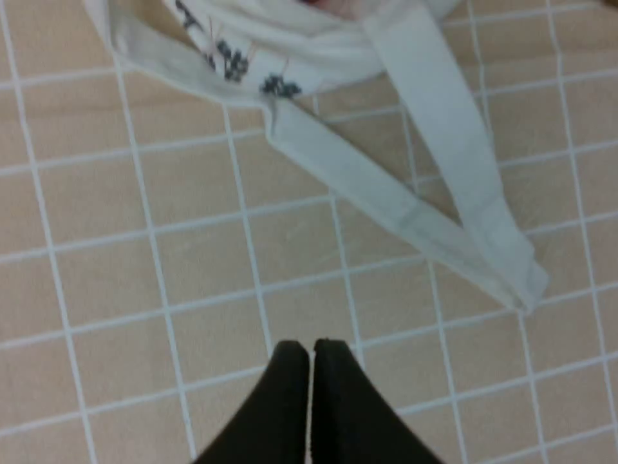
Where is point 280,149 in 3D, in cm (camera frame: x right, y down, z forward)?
(-1.5, -4.3, 30.7)

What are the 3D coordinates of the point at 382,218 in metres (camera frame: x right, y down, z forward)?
(0.040, -0.008, 0.318)

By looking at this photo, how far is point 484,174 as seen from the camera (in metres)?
0.270

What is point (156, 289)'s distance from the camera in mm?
297

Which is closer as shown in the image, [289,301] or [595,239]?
[289,301]

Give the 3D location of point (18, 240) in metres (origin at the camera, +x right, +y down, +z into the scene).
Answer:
(-0.143, 0.004, 0.285)

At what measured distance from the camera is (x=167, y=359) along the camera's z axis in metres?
0.297

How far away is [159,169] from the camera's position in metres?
0.299

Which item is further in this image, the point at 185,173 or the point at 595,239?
the point at 595,239

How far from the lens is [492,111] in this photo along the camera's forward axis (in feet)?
1.097

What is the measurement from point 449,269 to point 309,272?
0.260ft

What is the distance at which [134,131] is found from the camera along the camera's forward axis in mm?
297

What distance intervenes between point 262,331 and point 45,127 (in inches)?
5.91

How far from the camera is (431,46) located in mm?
237

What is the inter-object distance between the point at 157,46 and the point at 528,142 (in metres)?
0.210

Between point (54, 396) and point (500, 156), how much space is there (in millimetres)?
270

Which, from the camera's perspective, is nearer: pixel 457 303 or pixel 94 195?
pixel 94 195

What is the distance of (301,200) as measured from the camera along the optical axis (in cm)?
31.2

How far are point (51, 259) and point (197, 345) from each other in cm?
8.4

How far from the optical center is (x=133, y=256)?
0.295m

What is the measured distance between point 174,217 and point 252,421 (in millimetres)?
227
